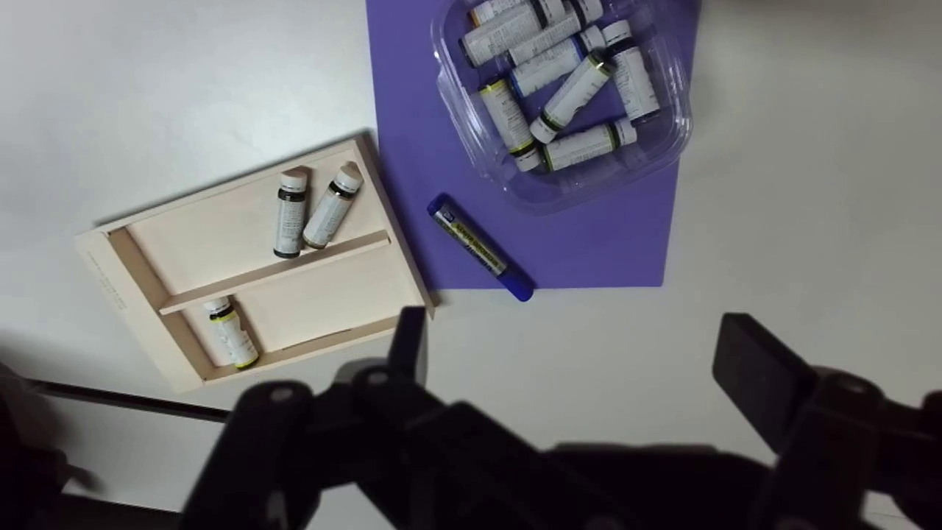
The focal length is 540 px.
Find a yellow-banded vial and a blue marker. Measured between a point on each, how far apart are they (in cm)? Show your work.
Yellow-banded vial: pixel (233, 336), depth ≈ 52.7 cm
Blue marker: pixel (483, 248), depth ≈ 48.6 cm
Gap in the image plane ≈ 25.7 cm
Depth gap = 52.7 − 48.6 = 4.1 cm
Total distance = √(gap in the image plane² + depth gap²) = √(25.7² + 4.1²) = 26.0 cm
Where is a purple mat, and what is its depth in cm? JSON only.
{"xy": [611, 251], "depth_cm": 50.3}
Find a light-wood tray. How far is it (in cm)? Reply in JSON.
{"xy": [213, 228], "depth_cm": 50.3}
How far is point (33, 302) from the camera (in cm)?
54.5
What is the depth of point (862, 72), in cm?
43.6
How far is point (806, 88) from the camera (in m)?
0.442
